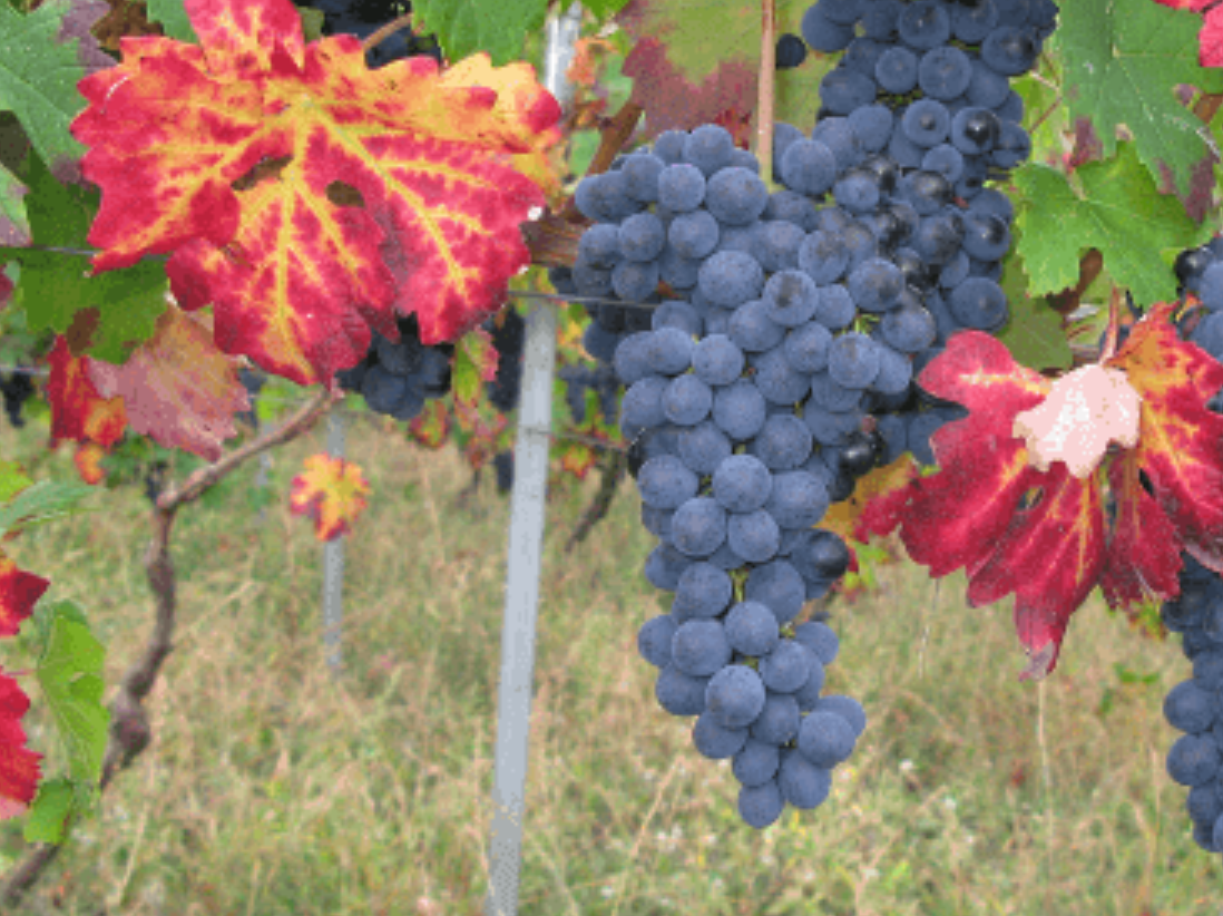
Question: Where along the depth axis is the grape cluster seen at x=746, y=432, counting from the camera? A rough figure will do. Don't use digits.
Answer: fifty-four centimetres

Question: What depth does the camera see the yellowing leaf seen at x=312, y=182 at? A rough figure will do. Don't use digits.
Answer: fifty-three centimetres

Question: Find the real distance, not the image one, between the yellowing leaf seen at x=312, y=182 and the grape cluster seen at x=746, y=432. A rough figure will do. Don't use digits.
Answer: thirteen centimetres

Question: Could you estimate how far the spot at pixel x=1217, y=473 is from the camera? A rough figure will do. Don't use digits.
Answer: fifty-three centimetres

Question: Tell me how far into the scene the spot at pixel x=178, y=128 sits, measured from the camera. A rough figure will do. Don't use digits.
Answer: fifty-one centimetres

